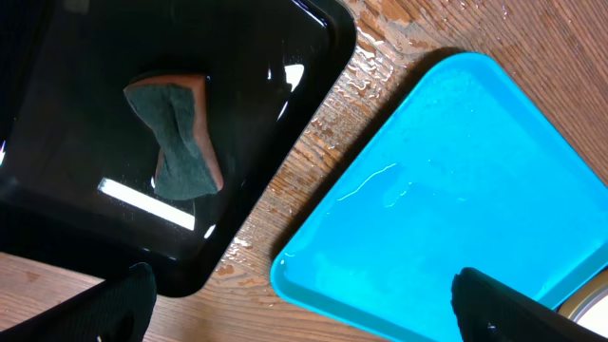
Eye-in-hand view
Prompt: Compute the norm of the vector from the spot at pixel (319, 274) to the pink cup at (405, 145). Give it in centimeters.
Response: pink cup not found

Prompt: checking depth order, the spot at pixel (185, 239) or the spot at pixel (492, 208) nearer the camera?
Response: spot at pixel (185, 239)

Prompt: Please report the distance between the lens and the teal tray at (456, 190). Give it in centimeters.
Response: 32.6

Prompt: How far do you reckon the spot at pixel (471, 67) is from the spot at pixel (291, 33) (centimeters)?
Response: 15.8

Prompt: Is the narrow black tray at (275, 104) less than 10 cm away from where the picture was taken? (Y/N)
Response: N

